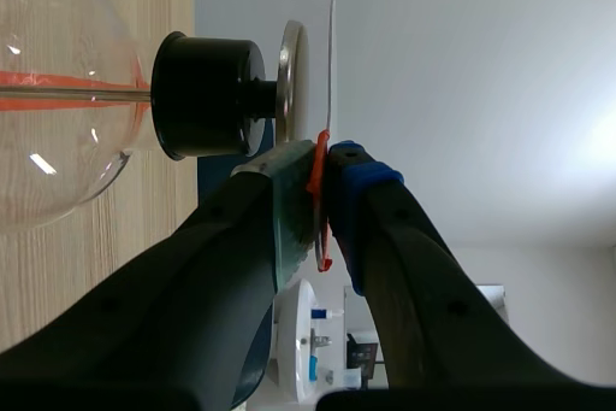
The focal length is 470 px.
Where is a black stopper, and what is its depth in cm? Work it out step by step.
Position in the image: (212, 95)
Edges: (150, 96), (276, 96)
Size in the image = 276 - 150 = 126 px
Physical size: about 3.6 cm
Depth = focal length * physical size / size in the image = 470 * 3.6 / 126 = 13.4 cm
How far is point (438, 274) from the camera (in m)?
0.075
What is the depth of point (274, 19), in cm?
129.3
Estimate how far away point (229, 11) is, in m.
1.259
